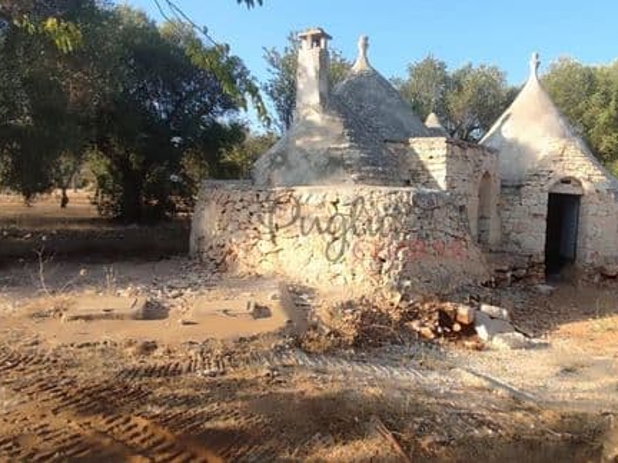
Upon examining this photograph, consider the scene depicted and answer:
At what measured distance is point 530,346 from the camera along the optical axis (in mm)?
8484

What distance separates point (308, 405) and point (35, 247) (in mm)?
10484

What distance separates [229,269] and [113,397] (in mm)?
6066

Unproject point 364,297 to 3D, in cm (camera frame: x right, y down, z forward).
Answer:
(83, 100, 894)

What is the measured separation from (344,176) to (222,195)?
2317 millimetres

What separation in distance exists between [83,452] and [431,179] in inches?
360

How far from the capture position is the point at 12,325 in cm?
696

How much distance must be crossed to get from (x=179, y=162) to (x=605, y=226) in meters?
12.0

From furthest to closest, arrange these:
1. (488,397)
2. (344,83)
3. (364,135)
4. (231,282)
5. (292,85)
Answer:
(292,85) → (344,83) → (364,135) → (231,282) → (488,397)

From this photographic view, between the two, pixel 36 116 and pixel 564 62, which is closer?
pixel 36 116

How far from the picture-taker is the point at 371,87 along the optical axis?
14.3m

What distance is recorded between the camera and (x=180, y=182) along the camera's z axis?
18.7m

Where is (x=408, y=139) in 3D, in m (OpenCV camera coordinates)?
(2.07, -1.91, 12.28)

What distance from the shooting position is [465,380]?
6.45 m

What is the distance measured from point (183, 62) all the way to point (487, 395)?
14.7 meters

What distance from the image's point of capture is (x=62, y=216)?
22.2 metres

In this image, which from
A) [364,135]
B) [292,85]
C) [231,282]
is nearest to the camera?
[231,282]

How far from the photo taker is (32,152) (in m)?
11.5

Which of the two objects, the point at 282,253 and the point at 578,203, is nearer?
the point at 282,253

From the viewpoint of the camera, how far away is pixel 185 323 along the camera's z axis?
7086 mm

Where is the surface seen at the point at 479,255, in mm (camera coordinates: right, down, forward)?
(3285, 452, 11249)

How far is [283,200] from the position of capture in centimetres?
1037

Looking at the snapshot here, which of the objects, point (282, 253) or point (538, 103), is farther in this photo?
point (538, 103)
